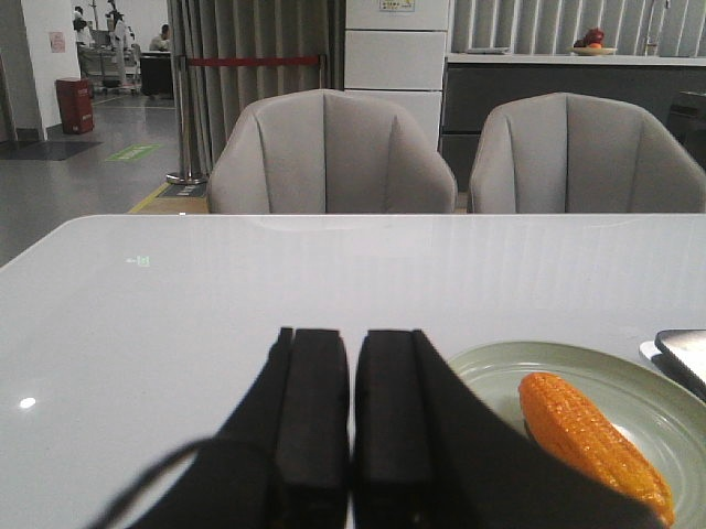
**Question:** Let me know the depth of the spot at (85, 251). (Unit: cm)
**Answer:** 69.7 cm

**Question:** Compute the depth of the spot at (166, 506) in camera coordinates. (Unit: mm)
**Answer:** 63 mm

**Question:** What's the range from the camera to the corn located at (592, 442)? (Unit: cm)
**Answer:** 32.3 cm

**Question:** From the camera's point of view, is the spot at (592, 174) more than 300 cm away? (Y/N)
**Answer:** N

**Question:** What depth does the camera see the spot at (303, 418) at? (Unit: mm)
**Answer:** 83 mm

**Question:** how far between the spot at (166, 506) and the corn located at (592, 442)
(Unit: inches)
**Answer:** 12.6 in

